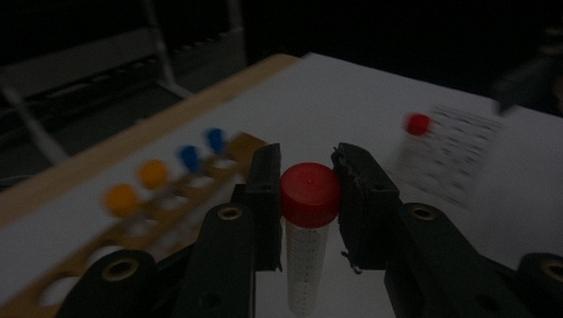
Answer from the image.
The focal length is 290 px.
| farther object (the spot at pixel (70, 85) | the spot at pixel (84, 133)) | spot at pixel (70, 85) |
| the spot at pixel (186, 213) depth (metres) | 0.2 |
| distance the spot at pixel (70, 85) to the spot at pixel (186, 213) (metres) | 2.1 |
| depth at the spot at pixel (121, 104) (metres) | 1.7 |
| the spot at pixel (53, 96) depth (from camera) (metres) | 1.8 |
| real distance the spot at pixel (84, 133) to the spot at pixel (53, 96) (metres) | 0.5 |
